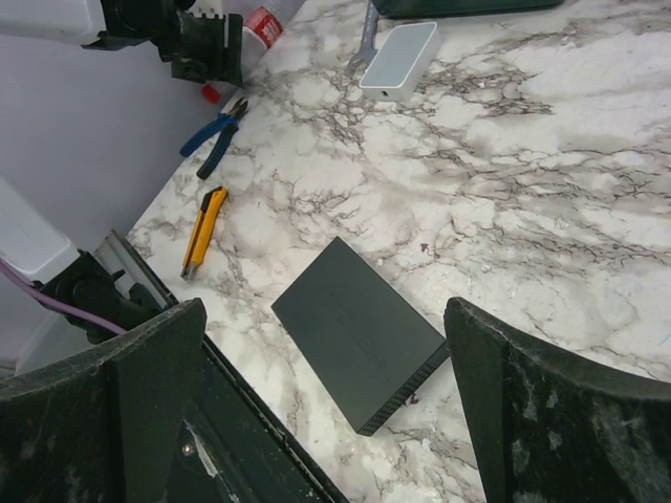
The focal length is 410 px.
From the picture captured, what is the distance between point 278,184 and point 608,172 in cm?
36.9

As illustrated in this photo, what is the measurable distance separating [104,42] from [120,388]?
0.526 meters

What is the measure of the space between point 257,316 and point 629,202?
36.1cm

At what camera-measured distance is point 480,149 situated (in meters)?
0.399

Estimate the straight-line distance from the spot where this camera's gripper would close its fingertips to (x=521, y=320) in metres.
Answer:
0.217

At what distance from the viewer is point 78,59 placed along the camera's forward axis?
0.612m

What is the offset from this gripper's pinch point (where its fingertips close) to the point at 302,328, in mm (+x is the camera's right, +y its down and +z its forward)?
(-28, 50, 236)

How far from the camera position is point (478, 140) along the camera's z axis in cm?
40.5

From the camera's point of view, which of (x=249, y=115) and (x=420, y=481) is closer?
(x=420, y=481)

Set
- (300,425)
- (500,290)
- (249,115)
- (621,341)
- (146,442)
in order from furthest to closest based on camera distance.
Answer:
(249,115), (300,425), (500,290), (621,341), (146,442)

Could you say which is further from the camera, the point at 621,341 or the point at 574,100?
the point at 574,100

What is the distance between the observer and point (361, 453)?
32.7cm

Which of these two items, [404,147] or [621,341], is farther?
[404,147]

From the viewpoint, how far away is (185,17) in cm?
54.5

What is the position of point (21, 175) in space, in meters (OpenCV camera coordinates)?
(-0.489, -0.122, 0.625)

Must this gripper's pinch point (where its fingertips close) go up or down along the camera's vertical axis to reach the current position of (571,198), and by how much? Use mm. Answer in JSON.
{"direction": "up", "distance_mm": 65}

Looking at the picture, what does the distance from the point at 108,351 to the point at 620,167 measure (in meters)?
0.368

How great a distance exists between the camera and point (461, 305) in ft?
0.428

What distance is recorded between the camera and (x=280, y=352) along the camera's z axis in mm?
416

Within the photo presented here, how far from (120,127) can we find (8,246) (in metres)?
0.351

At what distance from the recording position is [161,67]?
686 millimetres

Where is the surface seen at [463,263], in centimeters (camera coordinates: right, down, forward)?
(10.8, 0.8, 35.4)

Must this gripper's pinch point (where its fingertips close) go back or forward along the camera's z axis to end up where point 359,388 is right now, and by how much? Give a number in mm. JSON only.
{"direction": "forward", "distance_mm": 180}

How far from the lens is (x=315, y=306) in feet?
1.273

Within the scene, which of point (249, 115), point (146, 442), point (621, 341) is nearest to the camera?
point (146, 442)

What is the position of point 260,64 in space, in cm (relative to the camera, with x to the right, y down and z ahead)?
(-14.1, -34.2, 73.5)

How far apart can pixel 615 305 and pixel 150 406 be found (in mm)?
296
